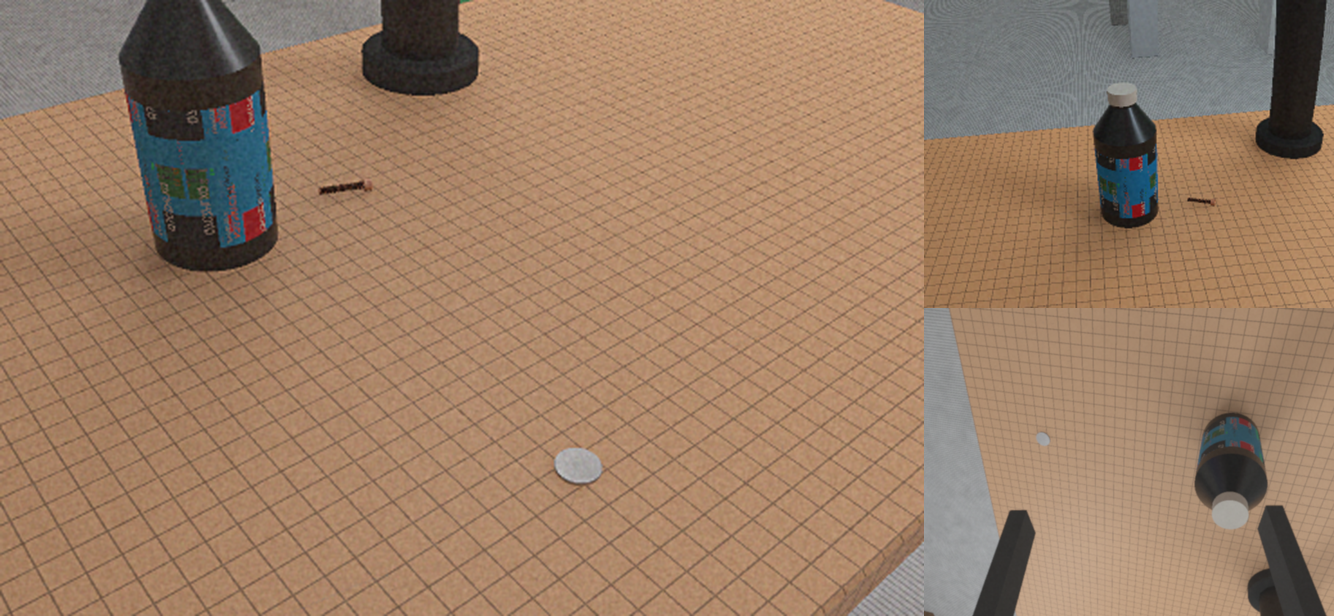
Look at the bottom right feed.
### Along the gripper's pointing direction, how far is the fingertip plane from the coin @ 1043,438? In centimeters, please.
28 centimeters

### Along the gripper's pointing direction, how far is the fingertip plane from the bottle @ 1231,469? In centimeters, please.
13 centimeters

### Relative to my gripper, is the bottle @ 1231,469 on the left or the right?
Right

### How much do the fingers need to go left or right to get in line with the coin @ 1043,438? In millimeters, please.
138 millimeters left

